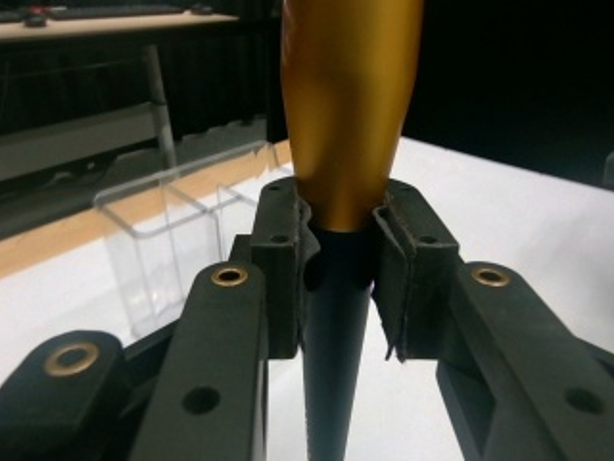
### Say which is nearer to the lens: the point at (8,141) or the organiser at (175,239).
It's the organiser at (175,239).

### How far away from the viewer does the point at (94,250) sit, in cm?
Estimated at 36.4 cm.

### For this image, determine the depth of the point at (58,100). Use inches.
Roughly 63.4 in.

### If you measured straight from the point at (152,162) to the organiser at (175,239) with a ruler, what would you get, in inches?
They're about 82.4 in apart.

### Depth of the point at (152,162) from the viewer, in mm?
Around 2143 mm.

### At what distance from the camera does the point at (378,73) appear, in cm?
Estimated at 7.8 cm.

